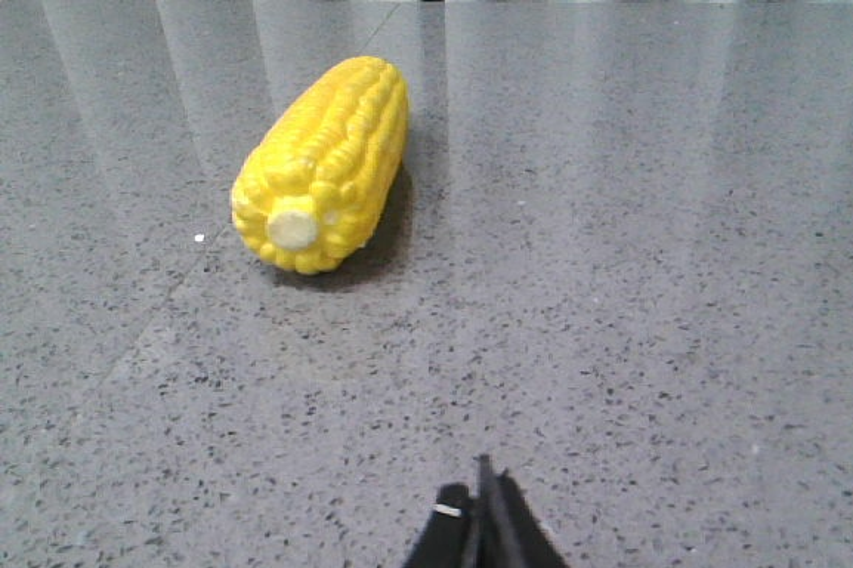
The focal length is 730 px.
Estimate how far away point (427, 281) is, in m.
0.260
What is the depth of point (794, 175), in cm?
32.8
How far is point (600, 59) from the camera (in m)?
0.481
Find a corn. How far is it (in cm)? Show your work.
Location: (311, 188)
Endpoints: (268, 132), (387, 192)
Apparent size = sqrt((387 - 268)^2 + (192 - 132)^2) = 133 px
Actual size: about 4.7 cm
Distance = focal length * actual size / apparent size = 730 * 4.7 / 133 = 25.8 cm
